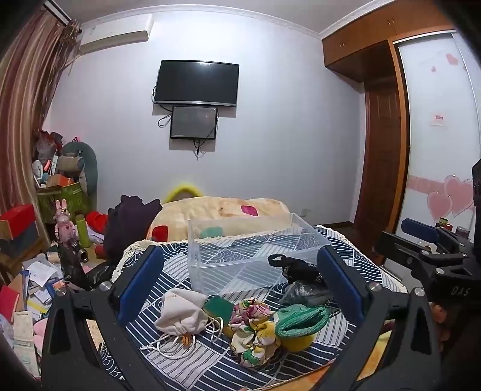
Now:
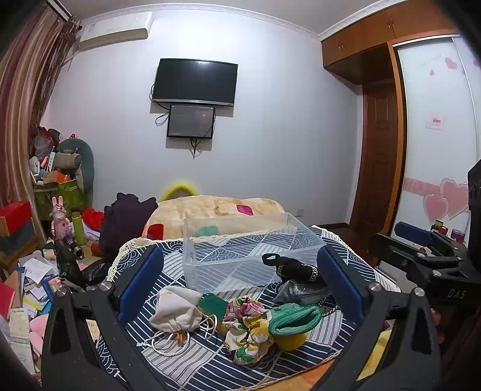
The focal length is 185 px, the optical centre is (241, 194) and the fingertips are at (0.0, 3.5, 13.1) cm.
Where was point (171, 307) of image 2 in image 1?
[176, 309]
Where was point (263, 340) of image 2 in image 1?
[270, 342]
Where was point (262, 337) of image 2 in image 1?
[269, 339]
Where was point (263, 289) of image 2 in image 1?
[269, 290]
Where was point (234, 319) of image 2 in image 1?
[240, 322]
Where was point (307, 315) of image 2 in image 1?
[315, 316]
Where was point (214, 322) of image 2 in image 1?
[220, 324]
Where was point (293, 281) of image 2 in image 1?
[299, 282]
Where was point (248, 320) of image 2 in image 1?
[254, 322]
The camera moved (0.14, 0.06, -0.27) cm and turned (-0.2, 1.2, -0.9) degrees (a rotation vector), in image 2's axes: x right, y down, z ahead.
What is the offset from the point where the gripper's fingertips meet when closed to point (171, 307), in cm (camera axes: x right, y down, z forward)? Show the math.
Match in image 1: (176, 309)
Lens distortion: too large to triangulate
Depth ~ 19.2 cm
Right of the camera ~ -8.9 cm
Down from the camera ~ 14.4 cm
From the fingertips = (right, down, depth) - fingertips = (-8.9, 14.4, 19.2) - (0.0, 3.5, 13.1) = (-8.9, 10.9, 6.1) cm
Is that point where the fingertips would close? no
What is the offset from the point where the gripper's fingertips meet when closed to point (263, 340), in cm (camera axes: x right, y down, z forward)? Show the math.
Match in image 1: (270, 342)
Lens distortion: too large to triangulate
Depth ~ 14.6 cm
Right of the camera ~ 2.3 cm
Down from the camera ~ 15.1 cm
From the fingertips = (right, down, depth) - fingertips = (2.3, 15.1, 14.6) - (0.0, 3.5, 13.1) = (2.3, 11.6, 1.5) cm
Is that point where the fingertips would close? no
